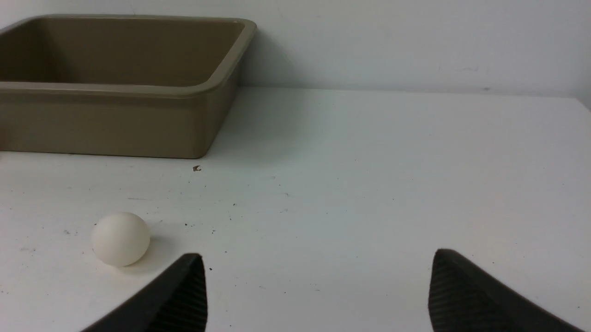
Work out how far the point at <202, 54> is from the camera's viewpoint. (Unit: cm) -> 55.3
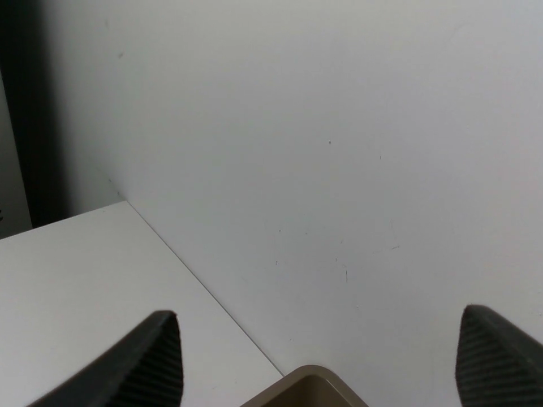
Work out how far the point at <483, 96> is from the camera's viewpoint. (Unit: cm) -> 36.1
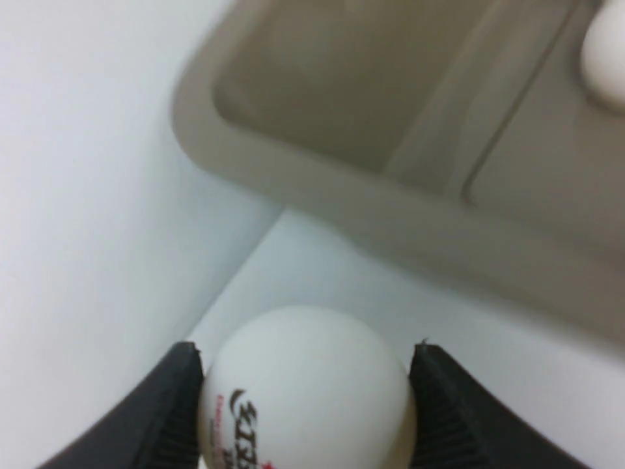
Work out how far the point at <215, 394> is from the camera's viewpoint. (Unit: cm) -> 11.7
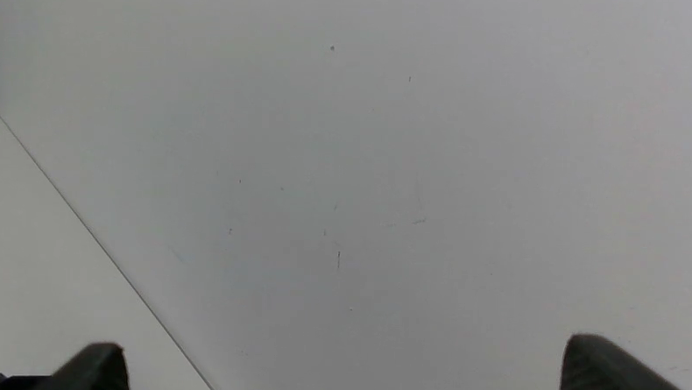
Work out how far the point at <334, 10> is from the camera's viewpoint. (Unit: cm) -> 47.7
